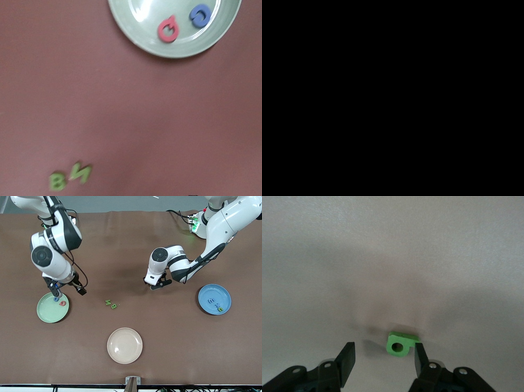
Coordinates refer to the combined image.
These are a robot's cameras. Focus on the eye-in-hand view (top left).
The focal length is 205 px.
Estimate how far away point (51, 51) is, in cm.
31.9
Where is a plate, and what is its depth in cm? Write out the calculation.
Location: (140, 30)
Endpoints: (120, 28), (228, 28)
Apparent span = 228 - 120 = 108 px
True span ≈ 16.3 cm
Distance from the camera = focal length × true span / apparent span = 205 × 16.3 / 108 = 30.9 cm
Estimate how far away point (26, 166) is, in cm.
35.9
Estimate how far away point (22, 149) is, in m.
0.35
